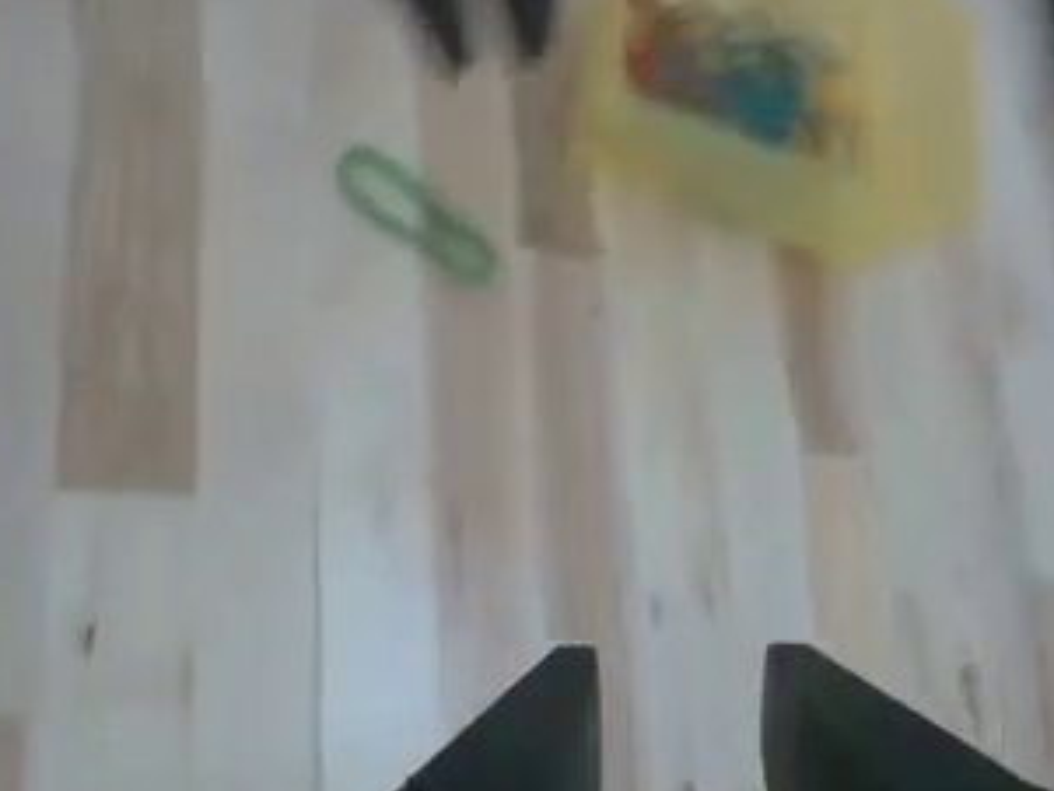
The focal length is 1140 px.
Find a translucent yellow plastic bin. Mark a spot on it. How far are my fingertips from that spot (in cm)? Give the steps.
Where the fingertips would meet: pixel (684, 690), depth ≈ 10.9 cm
Translucent yellow plastic bin: pixel (775, 71), depth ≈ 57.5 cm
Ahead = object depth - fingertip depth = 57.5 - 10.9 = 46.6 cm
Right of the fingertips ≈ 9.2 cm
Down from the fingertips ≈ -23.3 cm
Total distance = √(ahead² + right² + down²) = √(46.6² + 9.2² + (-23.3)²) = 52.9 cm
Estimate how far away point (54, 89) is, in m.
0.422
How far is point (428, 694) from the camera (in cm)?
42.3
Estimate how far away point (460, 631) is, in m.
0.434
